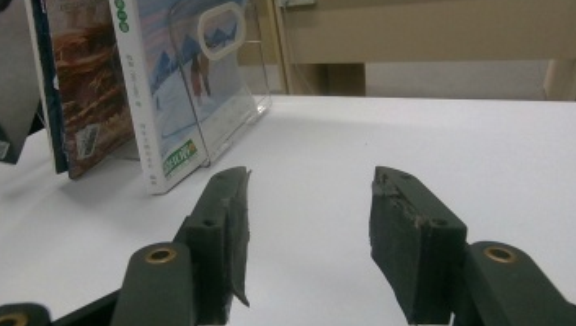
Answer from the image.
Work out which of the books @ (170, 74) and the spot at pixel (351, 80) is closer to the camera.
The books @ (170, 74).
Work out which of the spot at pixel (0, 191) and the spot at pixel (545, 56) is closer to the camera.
The spot at pixel (0, 191).
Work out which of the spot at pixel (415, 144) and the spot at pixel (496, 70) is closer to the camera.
The spot at pixel (415, 144).
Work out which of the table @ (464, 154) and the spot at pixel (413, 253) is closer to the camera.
The spot at pixel (413, 253).
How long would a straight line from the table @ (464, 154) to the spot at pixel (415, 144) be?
42 millimeters.
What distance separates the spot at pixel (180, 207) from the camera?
296 millimeters.
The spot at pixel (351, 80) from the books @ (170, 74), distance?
1876 millimeters.
